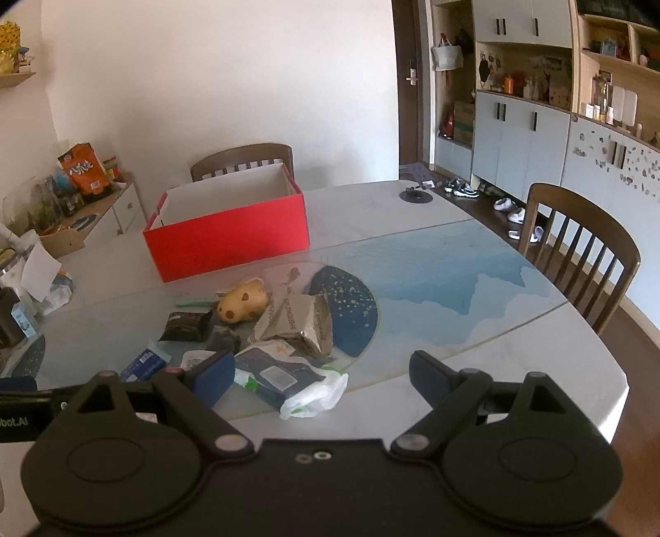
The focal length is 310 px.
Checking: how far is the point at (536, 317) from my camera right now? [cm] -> 35.9 cm
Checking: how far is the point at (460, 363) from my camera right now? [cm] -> 32.1 cm
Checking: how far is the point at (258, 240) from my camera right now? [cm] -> 50.3 cm
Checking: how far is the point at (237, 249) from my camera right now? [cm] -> 50.1 cm
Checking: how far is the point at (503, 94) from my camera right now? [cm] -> 171.8 cm
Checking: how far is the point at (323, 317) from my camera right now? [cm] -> 36.2 cm
